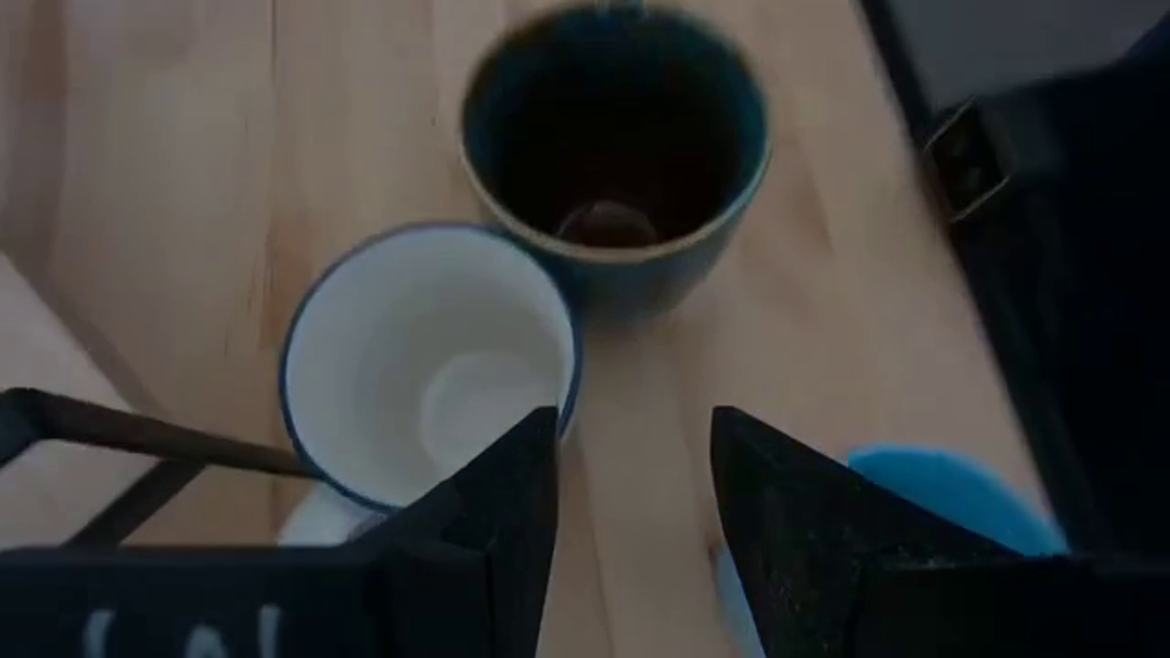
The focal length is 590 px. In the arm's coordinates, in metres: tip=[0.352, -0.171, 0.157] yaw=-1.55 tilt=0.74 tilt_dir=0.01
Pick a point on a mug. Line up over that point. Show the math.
Mug: at (392, 322)
Going straight down, the gripper lands at: (613, 519)
Offset right in the image ≈ -0.073 m
Offset up in the image ≈ 0.053 m
Image right, in the arm's axes = (cos(yaw), sin(yaw)) = (cos(-1.55), sin(-1.55)) = (0.021, -1.000)
Image up, in the arm's axes = (-sin(yaw), cos(yaw)) = (1.000, 0.021)
Move = offset right × image right + offset up × image up = -0.073 × (0.021, -1.000) + 0.053 × (1.000, 0.021) = (0.051, 0.074) m
Target = tip + move = (0.352, -0.171) + (0.051, 0.074) = (0.403, -0.097) m
Distance to move = √(0.051² + 0.074²) = 0.090 m
Lined up before the move (within 0.02 m)? 0.090 ≥ 0.02, so no
